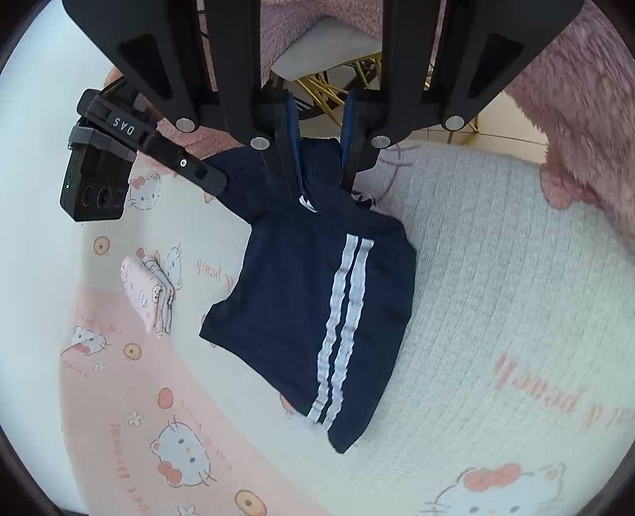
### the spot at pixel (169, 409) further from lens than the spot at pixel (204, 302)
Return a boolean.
True

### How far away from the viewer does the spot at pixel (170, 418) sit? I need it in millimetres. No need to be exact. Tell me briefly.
Its depth is about 403 mm.

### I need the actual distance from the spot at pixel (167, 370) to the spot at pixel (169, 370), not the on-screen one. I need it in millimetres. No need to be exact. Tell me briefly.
About 12 mm apart.

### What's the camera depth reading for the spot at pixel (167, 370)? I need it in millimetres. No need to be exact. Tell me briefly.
The depth is 462 mm.

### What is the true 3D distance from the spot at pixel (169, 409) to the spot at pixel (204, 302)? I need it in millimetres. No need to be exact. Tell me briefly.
Straight line: 366 mm.

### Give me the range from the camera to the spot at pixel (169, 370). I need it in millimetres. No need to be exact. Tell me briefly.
Depth: 458 mm.

